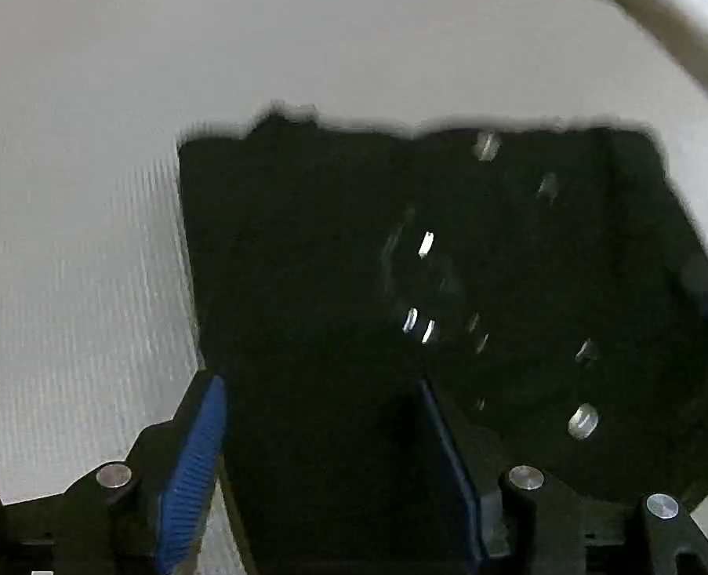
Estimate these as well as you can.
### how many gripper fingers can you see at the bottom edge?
There are two gripper fingers.

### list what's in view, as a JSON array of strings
["black cloth-like item", "pale grey surface", "gripper fingers with blue pads", "small shiny spots"]

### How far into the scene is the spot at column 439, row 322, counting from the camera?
The range from the camera to the spot at column 439, row 322 is 18.1 centimetres.

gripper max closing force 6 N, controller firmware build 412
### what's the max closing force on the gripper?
6 N

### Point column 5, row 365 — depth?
The depth at point column 5, row 365 is 15.1 centimetres.

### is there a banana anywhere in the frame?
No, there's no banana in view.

